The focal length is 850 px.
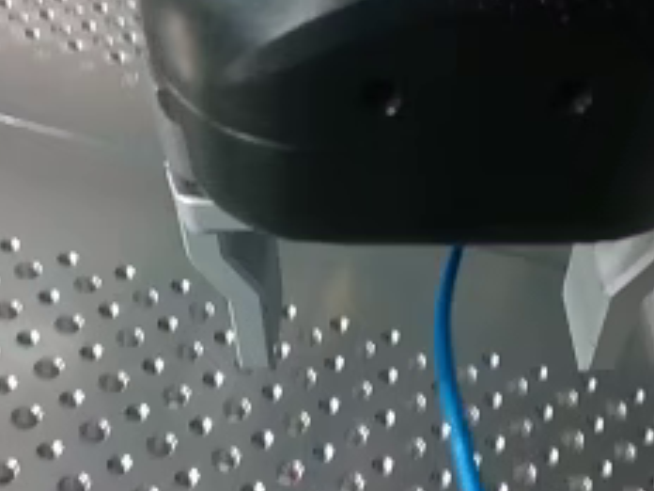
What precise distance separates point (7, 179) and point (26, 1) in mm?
139

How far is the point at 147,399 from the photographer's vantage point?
272 mm

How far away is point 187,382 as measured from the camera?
0.280 m

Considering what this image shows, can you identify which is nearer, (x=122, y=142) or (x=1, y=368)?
(x=1, y=368)

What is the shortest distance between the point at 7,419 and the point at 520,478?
0.164 metres

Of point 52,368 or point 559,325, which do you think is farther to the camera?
point 559,325

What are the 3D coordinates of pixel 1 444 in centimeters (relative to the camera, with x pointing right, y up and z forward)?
(-9.4, -5.8, 24.9)

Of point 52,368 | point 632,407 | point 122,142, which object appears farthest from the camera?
point 122,142

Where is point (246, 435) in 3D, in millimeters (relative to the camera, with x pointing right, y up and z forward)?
(-26, -60, 270)

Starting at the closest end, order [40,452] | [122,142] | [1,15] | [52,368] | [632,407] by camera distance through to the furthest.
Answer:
[40,452]
[52,368]
[632,407]
[122,142]
[1,15]

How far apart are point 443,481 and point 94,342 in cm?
12.4

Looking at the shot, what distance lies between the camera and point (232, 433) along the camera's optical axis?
270 millimetres

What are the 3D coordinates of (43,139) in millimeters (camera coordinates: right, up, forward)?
(-114, 42, 356)

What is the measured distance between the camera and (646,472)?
0.297m

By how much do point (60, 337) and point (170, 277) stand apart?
0.047 m

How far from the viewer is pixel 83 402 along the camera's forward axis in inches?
10.48

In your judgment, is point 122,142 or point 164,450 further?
point 122,142

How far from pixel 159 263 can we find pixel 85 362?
5.4 centimetres

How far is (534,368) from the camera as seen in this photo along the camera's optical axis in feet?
1.064

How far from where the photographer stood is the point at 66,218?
326 mm

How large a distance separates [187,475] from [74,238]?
108 mm

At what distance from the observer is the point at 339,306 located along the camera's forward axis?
32.4cm

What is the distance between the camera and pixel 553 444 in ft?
0.975
